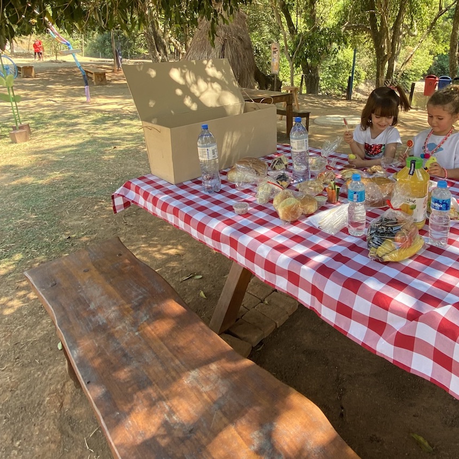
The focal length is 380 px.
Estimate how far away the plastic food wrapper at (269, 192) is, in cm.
195.2
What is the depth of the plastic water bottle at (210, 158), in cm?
208.8
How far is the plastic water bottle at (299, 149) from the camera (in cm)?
222.1
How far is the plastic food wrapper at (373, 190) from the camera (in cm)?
185.2
